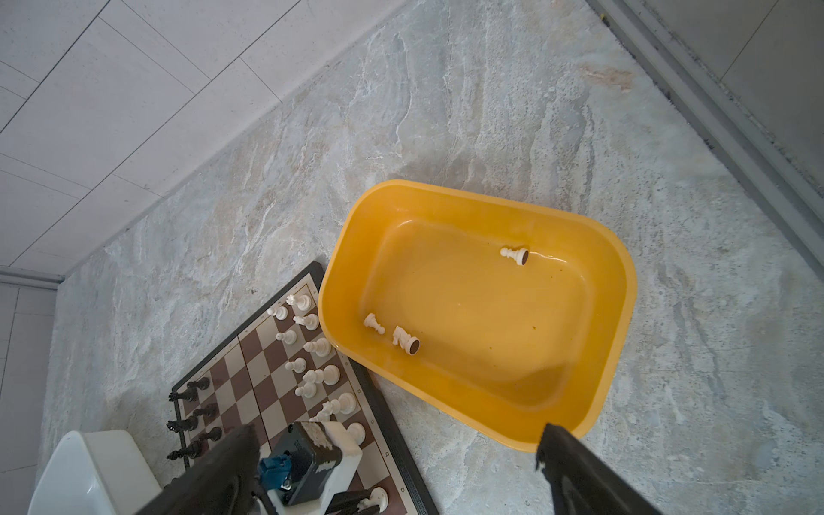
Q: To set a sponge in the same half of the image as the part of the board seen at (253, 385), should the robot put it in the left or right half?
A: left
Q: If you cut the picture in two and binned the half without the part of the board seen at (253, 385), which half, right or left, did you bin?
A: right
